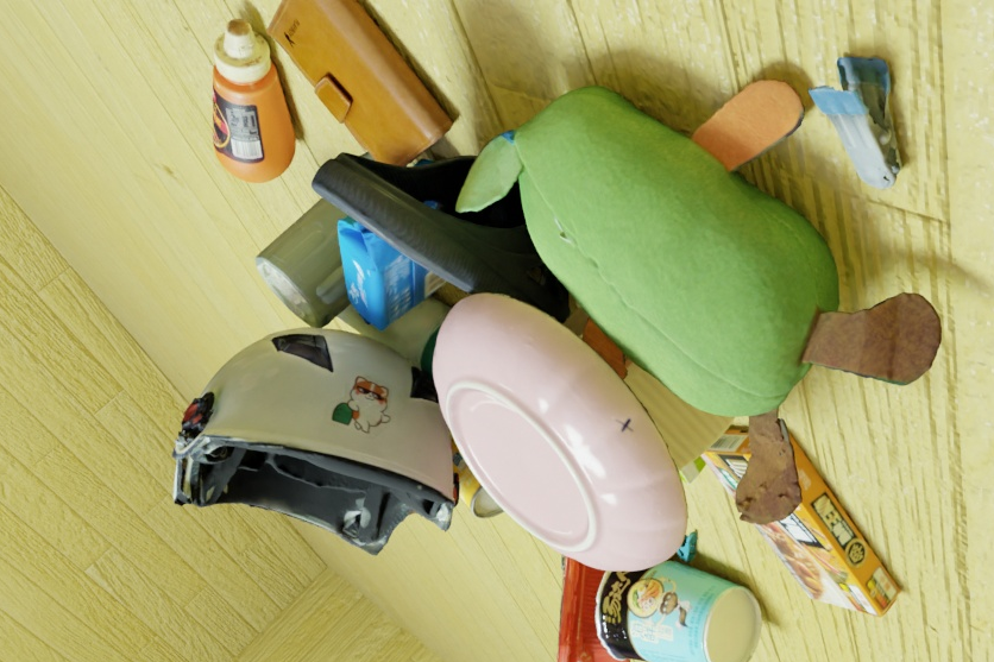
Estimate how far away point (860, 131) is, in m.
0.428
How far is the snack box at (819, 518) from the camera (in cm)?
74.4
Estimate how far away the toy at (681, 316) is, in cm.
54.4
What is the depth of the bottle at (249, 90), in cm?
85.6
